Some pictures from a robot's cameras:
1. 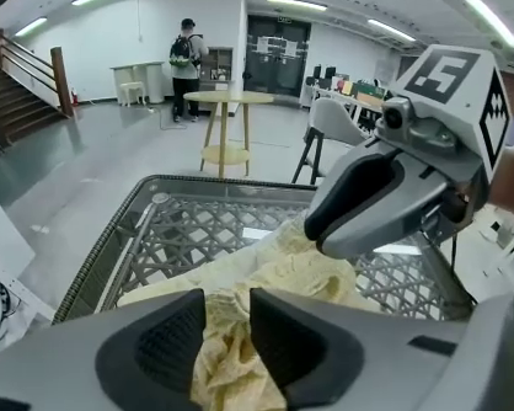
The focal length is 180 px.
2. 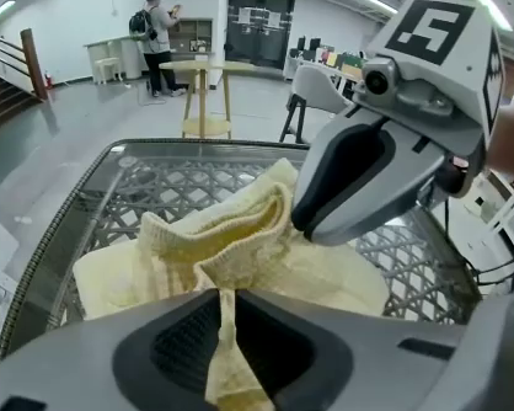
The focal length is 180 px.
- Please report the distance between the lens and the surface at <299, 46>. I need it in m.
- Around 4.09 m
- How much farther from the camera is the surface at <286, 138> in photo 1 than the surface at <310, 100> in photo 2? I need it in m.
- 1.64 m
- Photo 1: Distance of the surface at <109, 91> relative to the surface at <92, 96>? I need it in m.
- Around 0.52 m
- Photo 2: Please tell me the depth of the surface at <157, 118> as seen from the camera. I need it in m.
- Around 1.92 m
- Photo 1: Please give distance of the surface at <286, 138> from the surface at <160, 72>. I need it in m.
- Around 2.57 m
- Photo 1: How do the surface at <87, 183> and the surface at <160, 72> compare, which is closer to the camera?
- The surface at <87, 183>
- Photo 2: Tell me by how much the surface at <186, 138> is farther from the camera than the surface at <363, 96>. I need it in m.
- Around 0.20 m
